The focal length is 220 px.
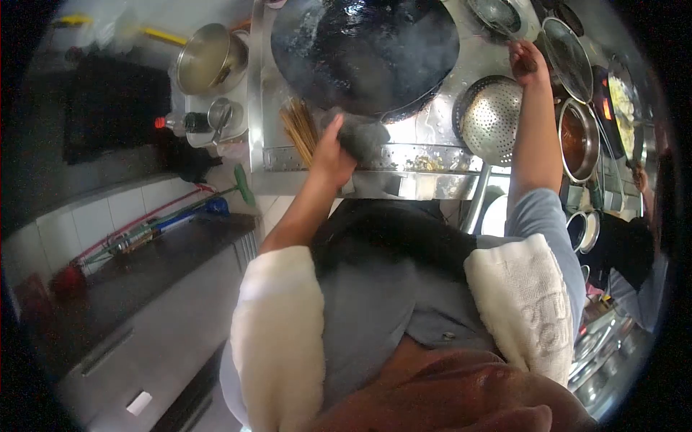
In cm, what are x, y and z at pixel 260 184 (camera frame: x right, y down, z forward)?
(-25.9, -7.2, 72.6)

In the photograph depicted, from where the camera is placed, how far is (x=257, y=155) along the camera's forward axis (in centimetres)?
69.1

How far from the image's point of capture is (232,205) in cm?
156.8

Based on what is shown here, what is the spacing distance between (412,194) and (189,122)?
0.791 meters

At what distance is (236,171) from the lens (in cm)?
149.7

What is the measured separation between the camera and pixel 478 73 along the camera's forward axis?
0.487 meters

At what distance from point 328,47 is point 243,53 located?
1.197 ft

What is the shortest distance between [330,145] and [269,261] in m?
0.239

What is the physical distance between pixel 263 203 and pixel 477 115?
1393 mm

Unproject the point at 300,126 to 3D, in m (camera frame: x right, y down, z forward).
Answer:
(-0.099, -0.219, 0.583)

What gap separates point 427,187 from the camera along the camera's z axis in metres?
0.581

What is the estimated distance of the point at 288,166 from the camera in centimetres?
69.3

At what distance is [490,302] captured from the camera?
13.0 centimetres

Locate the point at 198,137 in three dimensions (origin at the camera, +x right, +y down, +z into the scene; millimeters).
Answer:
(-584, -289, 776)

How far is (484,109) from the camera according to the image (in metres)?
0.481

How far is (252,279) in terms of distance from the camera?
0.647 feet
